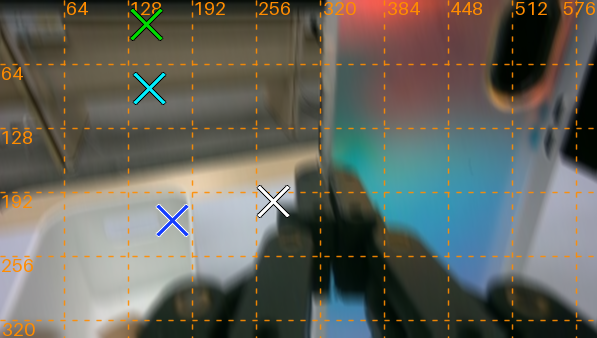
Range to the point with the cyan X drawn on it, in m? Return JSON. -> {"result_m": 1.520}
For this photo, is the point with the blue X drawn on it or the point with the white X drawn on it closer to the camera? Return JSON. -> {"result": "point with the blue X drawn on it"}
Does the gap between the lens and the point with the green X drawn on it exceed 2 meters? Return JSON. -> {"result": false}
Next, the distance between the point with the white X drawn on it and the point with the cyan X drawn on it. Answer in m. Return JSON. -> {"result_m": 1.413}
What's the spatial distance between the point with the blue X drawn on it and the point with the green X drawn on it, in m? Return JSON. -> {"result_m": 1.423}
